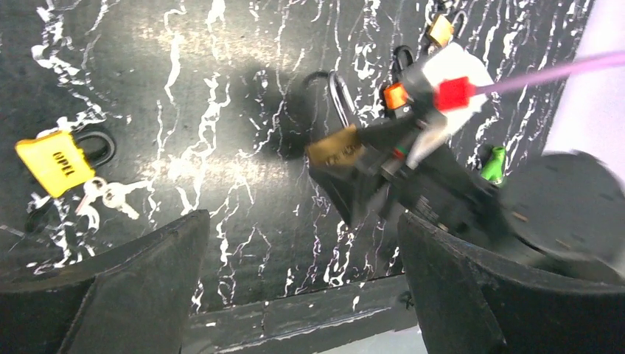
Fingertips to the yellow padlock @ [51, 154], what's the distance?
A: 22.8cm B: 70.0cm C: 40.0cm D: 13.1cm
A

